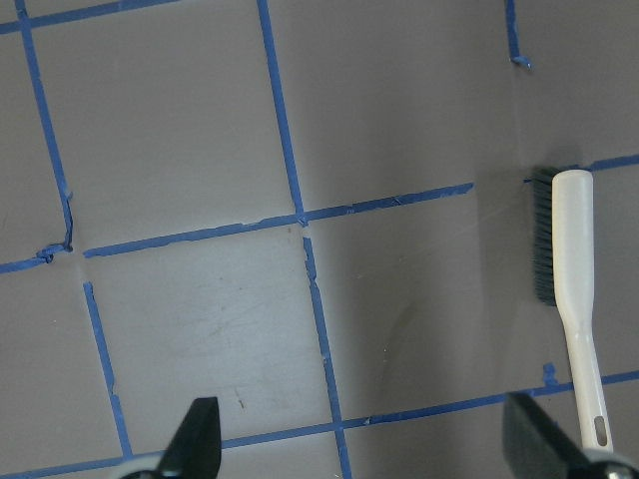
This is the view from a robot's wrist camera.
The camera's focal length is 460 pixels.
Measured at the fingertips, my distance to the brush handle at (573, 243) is 382 millimetres.
